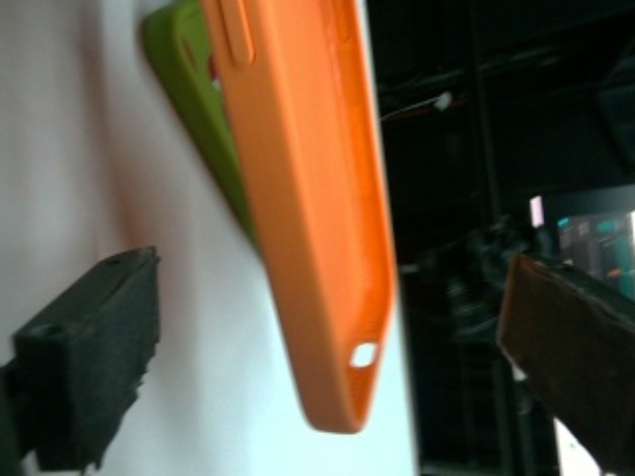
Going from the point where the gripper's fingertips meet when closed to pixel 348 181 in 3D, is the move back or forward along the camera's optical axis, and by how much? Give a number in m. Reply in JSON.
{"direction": "forward", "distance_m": 0.031}

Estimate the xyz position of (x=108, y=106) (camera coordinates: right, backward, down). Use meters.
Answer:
(-0.066, -0.131, -0.042)

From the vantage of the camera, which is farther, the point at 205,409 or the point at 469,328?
the point at 469,328

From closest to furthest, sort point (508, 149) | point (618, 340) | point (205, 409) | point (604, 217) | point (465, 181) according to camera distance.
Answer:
point (618, 340)
point (205, 409)
point (604, 217)
point (508, 149)
point (465, 181)

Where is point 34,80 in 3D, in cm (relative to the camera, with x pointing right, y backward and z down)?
(-7.6, -11.0, -4.2)

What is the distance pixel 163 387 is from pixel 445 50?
1.286 m

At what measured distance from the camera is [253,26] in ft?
0.226

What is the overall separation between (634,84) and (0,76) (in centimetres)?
159.3

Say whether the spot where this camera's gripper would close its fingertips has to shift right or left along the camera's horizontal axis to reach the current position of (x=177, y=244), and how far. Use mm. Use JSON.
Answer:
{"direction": "left", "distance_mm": 52}

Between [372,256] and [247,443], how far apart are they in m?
0.097

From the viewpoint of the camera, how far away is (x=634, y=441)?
6.9cm

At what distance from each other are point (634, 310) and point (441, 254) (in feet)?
3.526

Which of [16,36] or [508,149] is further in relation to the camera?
[508,149]

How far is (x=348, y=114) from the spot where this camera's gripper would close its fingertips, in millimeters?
54

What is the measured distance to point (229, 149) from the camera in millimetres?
171

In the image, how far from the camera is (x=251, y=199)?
0.079 m

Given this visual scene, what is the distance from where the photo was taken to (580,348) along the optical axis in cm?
7.9

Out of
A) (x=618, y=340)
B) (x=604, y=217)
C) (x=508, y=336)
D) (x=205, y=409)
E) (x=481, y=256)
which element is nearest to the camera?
(x=618, y=340)

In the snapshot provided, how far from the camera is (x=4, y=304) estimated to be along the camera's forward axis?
0.317 feet

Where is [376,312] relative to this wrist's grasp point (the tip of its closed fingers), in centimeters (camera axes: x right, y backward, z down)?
(1.8, -3.4, 1.8)

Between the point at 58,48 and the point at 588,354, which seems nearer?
the point at 588,354

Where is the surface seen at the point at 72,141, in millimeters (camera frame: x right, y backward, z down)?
(-70, -118, -28)

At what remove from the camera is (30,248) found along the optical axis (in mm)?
104

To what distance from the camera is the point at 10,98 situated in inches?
4.07

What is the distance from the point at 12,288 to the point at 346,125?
10.4cm

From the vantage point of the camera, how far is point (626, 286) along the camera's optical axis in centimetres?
116.9
